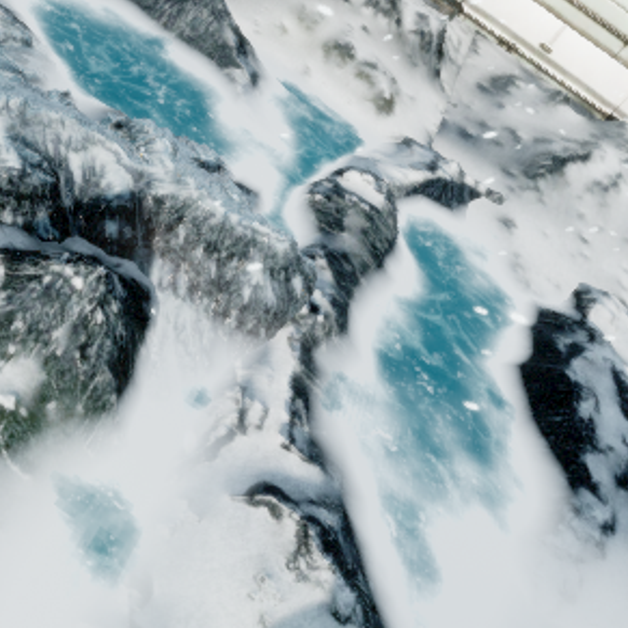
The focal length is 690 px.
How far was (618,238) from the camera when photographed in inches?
390

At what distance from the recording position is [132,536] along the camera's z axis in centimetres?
379

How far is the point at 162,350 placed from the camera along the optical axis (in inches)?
176

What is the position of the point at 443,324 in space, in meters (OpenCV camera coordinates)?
(1.28, 0.04, 7.15)

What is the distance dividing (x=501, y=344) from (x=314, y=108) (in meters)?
3.71

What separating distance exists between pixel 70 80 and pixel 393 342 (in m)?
3.72

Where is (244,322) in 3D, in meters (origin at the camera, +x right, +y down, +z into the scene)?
(-0.49, 0.02, 4.88)

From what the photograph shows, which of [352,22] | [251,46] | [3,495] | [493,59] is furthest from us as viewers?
[493,59]

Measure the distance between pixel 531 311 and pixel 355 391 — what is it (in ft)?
10.6

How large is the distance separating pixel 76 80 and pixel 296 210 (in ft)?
7.85

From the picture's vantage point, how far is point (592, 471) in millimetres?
6132

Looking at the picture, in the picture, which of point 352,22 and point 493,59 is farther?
point 493,59

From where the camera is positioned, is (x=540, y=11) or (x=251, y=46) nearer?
(x=251, y=46)

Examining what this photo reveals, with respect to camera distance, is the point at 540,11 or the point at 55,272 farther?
the point at 540,11

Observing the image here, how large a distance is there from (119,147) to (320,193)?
2.35 meters

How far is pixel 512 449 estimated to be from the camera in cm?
617

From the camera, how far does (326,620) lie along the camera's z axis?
380 cm

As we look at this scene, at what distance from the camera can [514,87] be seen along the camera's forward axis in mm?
11191

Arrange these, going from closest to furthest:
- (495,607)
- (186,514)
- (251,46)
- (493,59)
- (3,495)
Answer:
(3,495), (186,514), (495,607), (251,46), (493,59)

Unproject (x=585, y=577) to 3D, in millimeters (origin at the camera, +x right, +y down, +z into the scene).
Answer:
(1904, 1766, 5507)

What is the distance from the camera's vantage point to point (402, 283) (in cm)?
684

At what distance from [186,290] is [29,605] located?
2015 millimetres

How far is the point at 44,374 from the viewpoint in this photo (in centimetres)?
354
